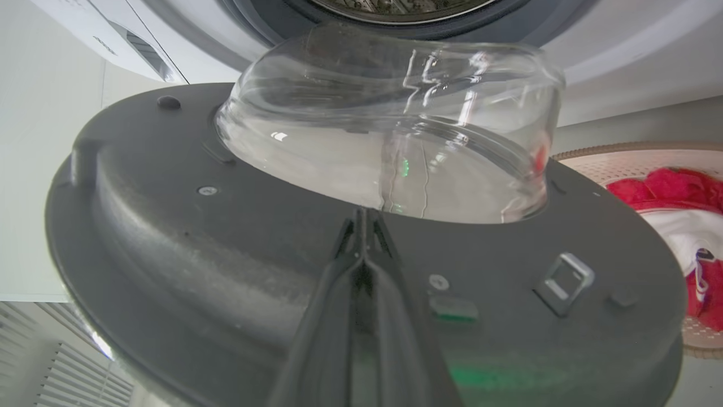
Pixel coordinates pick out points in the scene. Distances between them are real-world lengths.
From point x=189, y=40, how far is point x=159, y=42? Approximately 3.4 centimetres.
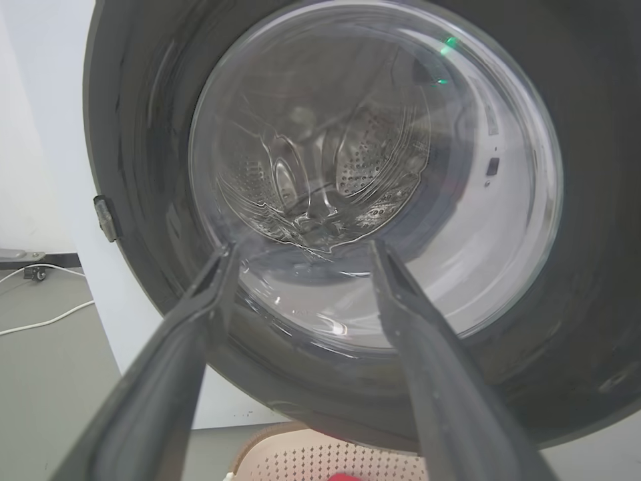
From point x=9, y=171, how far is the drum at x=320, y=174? Approximately 95.7 centimetres.
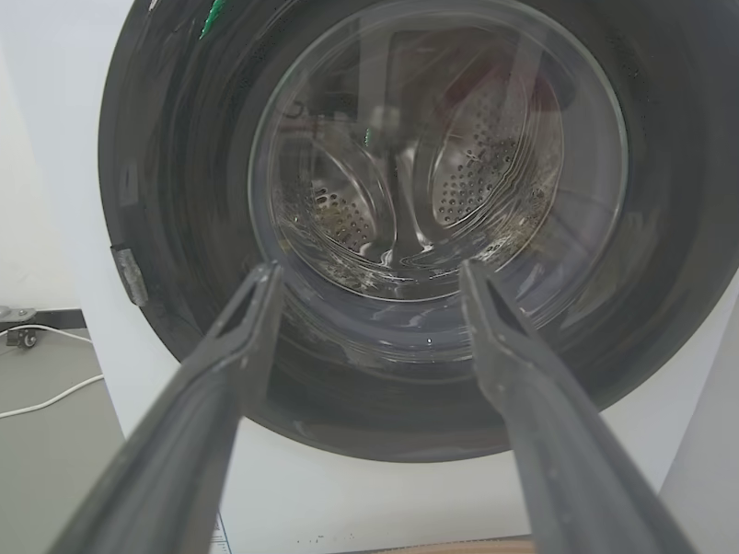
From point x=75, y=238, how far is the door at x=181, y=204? Approximately 10.1 centimetres.
